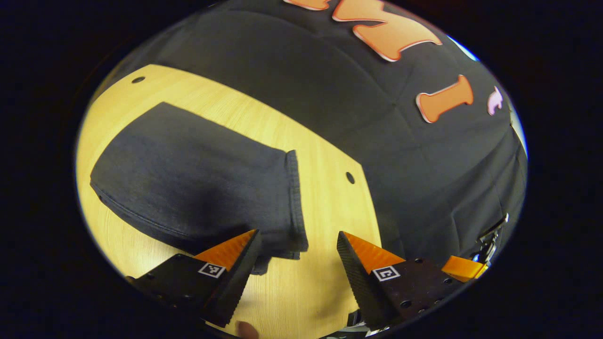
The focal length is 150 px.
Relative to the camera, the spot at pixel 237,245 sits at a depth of 0.104 meters.
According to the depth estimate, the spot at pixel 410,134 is 0.357 meters from the camera.
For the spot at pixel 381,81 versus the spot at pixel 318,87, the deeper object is the spot at pixel 318,87.
